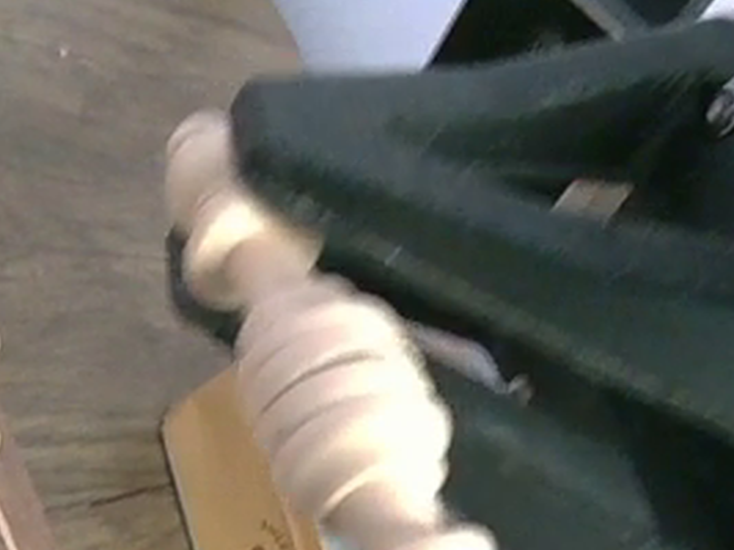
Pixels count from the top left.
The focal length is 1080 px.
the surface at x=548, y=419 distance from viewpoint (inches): 4.9
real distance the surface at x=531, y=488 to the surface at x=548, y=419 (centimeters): 0.9
